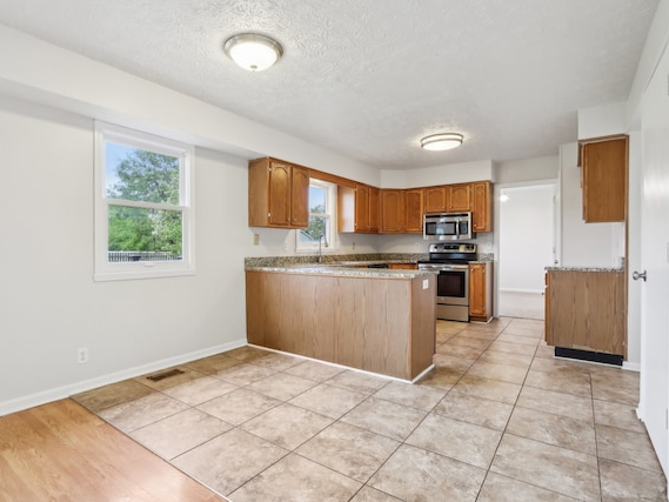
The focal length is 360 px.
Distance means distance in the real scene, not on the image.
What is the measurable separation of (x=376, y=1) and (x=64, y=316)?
308 cm

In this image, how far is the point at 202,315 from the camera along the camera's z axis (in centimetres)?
379

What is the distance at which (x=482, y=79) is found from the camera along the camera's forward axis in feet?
9.66

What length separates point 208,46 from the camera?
242cm

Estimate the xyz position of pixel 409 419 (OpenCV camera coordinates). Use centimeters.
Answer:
(50, 113, 245)

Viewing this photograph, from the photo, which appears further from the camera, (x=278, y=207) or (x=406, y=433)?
(x=278, y=207)

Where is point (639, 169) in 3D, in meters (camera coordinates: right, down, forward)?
(2.63, -0.70, 3.24)

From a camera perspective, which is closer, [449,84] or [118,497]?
[118,497]

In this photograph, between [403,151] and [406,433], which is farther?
[403,151]

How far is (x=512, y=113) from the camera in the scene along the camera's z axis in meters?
3.71

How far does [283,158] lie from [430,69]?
2.04 meters

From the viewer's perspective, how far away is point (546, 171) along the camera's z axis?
5.55m

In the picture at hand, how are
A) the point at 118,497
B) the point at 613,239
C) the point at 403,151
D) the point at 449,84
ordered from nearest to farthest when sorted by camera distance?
the point at 118,497 < the point at 449,84 < the point at 613,239 < the point at 403,151

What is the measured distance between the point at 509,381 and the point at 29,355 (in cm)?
378

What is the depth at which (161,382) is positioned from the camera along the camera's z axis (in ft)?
10.0

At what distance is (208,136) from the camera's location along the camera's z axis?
341cm

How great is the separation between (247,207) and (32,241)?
2.11m

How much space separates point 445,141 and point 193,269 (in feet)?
10.5

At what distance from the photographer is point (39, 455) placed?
1.96m

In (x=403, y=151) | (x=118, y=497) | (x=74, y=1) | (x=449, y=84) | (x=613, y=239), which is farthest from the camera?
(x=403, y=151)

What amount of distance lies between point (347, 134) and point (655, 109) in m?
2.89

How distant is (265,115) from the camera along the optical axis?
372 cm

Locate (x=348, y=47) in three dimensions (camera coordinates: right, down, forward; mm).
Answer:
(92, -1376, 2456)
